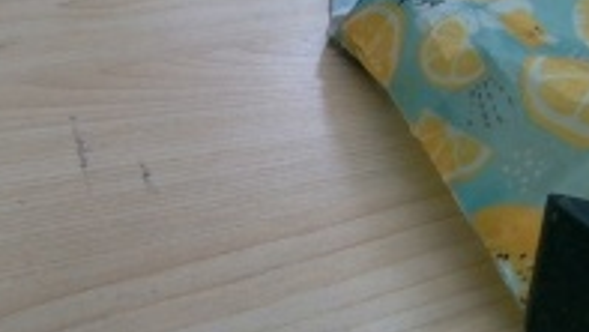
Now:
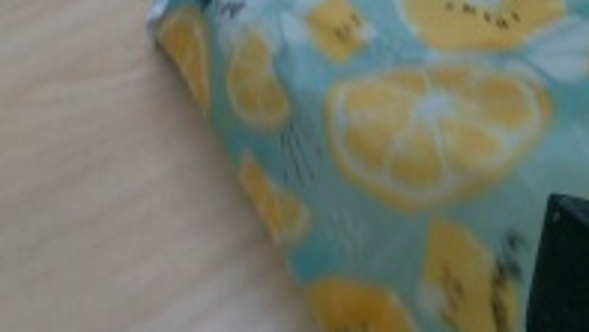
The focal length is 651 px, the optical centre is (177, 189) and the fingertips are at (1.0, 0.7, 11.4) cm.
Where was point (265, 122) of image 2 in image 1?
[456, 81]
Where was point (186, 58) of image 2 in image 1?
[374, 40]
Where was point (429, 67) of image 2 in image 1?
out of view
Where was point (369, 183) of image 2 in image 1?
[557, 126]
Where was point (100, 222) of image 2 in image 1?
[268, 155]
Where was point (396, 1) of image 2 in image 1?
[575, 23]
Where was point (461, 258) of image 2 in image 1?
out of view
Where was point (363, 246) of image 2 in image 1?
[539, 180]
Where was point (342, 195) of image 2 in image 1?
[526, 137]
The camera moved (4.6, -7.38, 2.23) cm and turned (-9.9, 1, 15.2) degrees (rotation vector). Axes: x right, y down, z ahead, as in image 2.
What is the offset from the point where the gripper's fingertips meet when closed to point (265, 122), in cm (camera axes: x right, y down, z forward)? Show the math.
Same point in image 1: (456, 81)
Lens distortion: small
Corrected for the turn = (456, 81) rotated by (9.9, -1, -15.2) degrees = (403, -110)
Parallax in y = -110 - 122 = -232 px
Pixels from centre = -110 - 189 = -299 px
Depth = (focal length · move down - pixels from centre · move ahead) / parallax = (651 · (-7.38) - (-299) · 2.23) / (-232) = (-4804.38 - (-666.77)) / (-232) = -4137.61 / (-232) = 17.8 cm
Right of the camera = (x - centre x) · depth / focal length = (265 - 177) · 17.8 / 651 = 2.4 cm
Down from the camera = (y - centre y) · depth / focal length = (122 - 189) · 17.8 / 651 = -1.8 cm
From the fingertips = (right, down, depth) - fingertips = (2.4, -1.8, 17.8) - (1.0, 0.7, 11.4) = (1.4, -2.5, 6.4) cm
Between the fingers? no
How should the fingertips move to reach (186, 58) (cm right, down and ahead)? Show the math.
Same point in image 1: (374, 40)
Lens distortion: small
Corrected for the turn = (374, 40) rotated by (9.9, -1, -15.2) degrees = (310, -131)
Parallax in y = -131 - 58 = -189 px
Pixels from centre = -131 - 189 = -320 px
Depth = (focal length · move down - pixels from centre · move ahead) / parallax = (651 · (-7.38) - (-320) · 2.23) / (-189) = (-4804.38 - (-713.6)) / (-189) = -4090.78 / (-189) = 21.6 cm
Right of the camera = (x - centre x) · depth / focal length = (186 - 177) · 21.6 / 651 = 0.3 cm
Down from the camera = (y - centre y) · depth / focal length = (58 - 189) · 21.6 / 651 = -4.3 cm
From the fingertips = (right, down, depth) - fingertips = (0.3, -4.3, 21.6) - (1.0, 0.7, 11.4) = (-0.7, -5.0, 10.2) cm
Between the fingers? no
